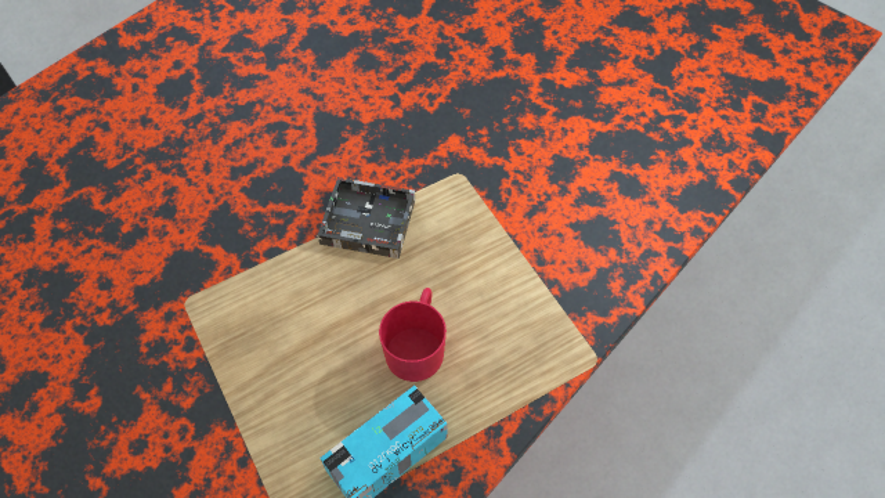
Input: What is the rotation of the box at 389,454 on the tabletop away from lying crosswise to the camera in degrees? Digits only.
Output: 40
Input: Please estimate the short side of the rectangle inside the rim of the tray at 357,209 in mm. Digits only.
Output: 90
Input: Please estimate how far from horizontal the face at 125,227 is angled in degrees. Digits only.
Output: 0
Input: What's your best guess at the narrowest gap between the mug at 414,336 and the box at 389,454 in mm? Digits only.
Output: 23
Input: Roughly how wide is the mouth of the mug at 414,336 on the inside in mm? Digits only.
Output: 76
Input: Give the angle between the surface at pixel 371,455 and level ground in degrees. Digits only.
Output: 0
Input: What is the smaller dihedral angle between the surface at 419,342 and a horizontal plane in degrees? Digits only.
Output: 0
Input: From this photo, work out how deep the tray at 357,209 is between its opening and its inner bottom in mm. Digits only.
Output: 18
